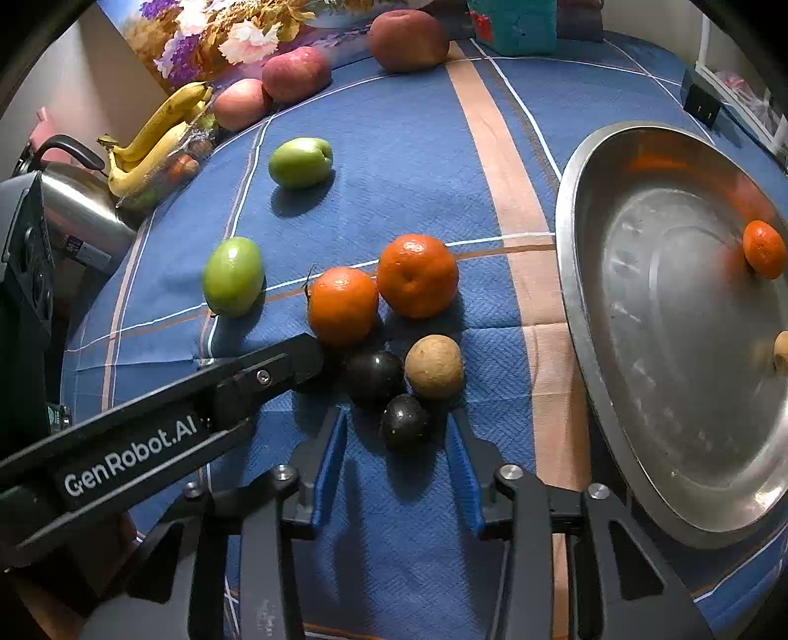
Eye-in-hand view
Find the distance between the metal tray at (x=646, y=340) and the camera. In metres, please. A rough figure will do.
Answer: 0.10 m
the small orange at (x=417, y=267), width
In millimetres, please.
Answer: 34 mm
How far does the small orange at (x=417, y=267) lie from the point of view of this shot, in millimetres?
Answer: 117 mm
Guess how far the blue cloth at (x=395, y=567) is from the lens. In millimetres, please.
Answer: 112 mm
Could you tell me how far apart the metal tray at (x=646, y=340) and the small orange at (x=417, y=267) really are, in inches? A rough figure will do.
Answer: 4 in
